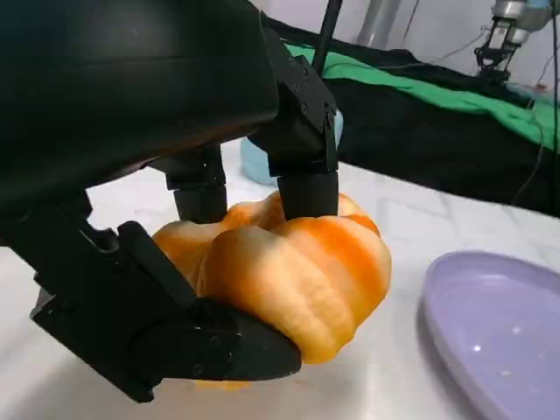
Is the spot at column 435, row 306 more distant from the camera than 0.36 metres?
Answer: nope
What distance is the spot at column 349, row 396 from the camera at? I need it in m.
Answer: 0.175 metres
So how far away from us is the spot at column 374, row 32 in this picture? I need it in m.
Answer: 1.470 metres
